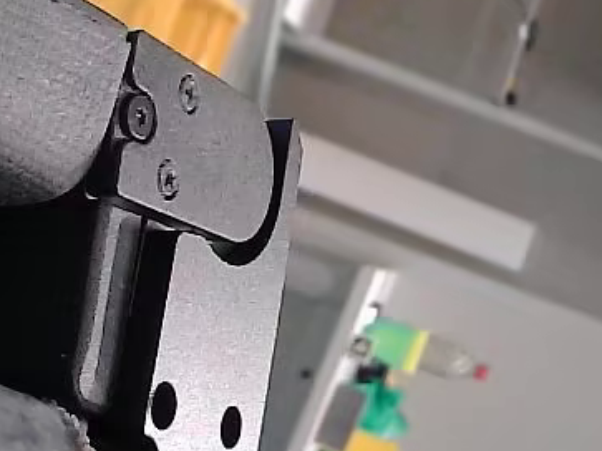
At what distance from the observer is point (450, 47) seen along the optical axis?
1.824 m

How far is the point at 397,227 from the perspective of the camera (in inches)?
72.01

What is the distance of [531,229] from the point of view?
178.9 cm

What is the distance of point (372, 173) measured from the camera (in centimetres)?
183.3

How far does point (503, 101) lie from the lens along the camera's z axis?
5.883 feet

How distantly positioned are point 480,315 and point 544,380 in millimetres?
138

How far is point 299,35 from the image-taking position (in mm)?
1817

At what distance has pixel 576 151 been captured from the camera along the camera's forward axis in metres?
1.777

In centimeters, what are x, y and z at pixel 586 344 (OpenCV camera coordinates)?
(41.7, 17.9, 173.6)

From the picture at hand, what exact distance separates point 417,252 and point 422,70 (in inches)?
10.92

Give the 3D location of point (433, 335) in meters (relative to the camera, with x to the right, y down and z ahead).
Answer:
(0.166, 0.139, 1.517)

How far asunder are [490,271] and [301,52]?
0.439m

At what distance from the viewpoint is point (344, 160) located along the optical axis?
72.44 inches

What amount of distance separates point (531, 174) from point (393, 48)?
0.284m

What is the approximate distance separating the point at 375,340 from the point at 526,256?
0.420 meters

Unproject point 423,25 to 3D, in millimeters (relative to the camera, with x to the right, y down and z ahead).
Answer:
(186, -301, 1830)

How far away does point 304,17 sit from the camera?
1.823 meters

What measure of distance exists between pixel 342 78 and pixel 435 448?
1.892ft
